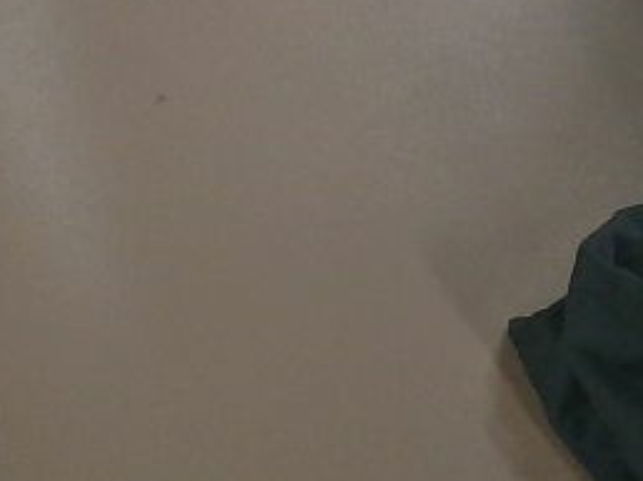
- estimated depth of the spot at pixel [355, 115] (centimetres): 41.7
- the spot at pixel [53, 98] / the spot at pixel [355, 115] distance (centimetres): 10.8
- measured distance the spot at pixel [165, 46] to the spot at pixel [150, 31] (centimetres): 0.9
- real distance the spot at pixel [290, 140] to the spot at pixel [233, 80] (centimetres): 3.3
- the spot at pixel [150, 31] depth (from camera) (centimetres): 42.9
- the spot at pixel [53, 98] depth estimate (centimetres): 41.4
